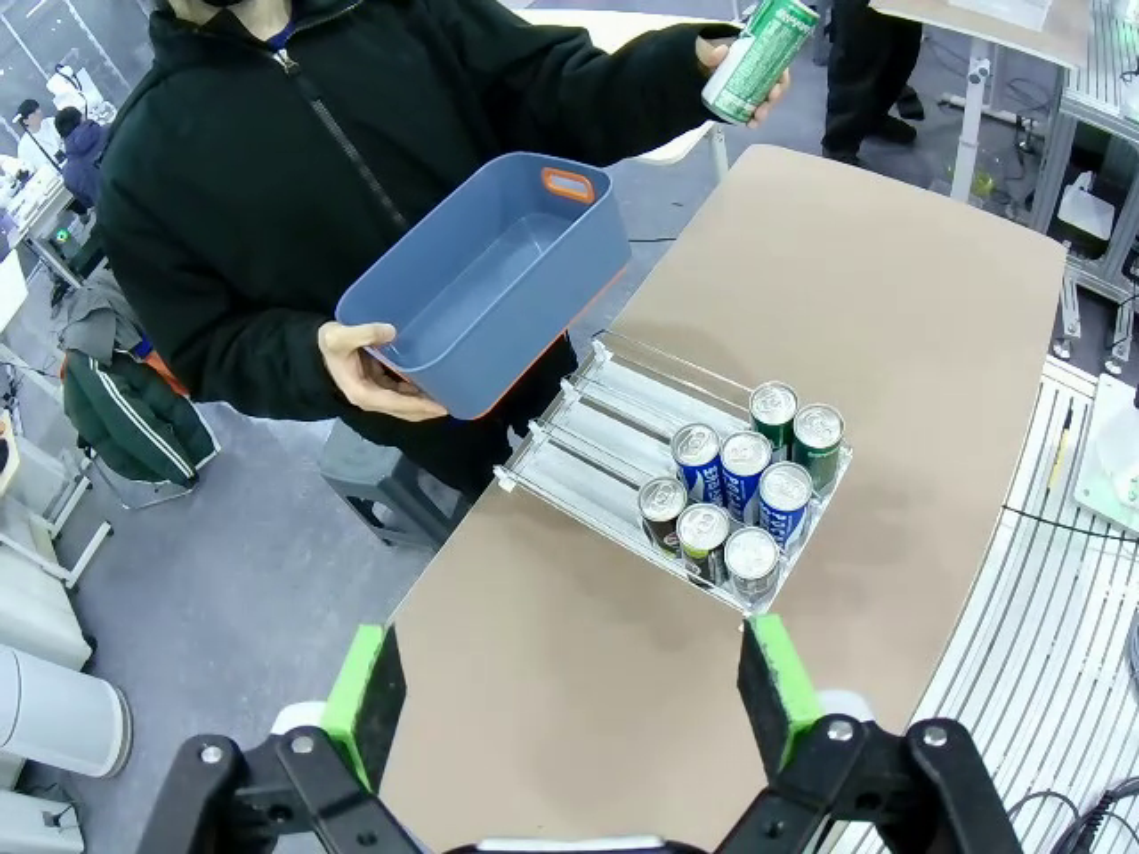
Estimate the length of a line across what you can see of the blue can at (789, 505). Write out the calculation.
Physical size ≈ 4.5 cm
Opposite edges: (760, 505), (807, 505)
Apparent size = 807 - 760 = 47 px
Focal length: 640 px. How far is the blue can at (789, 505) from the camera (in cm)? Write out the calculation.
Distance from the camera = focal length · physical size / apparent size = 640 · 4.5 / 47 = 61.3 cm
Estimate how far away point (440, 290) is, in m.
0.716
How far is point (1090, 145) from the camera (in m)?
1.499
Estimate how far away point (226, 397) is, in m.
0.717
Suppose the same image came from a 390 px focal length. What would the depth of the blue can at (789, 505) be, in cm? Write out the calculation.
Distance from the camera = focal length · physical size / apparent size = 390 · 4.5 / 47 = 37.3 cm
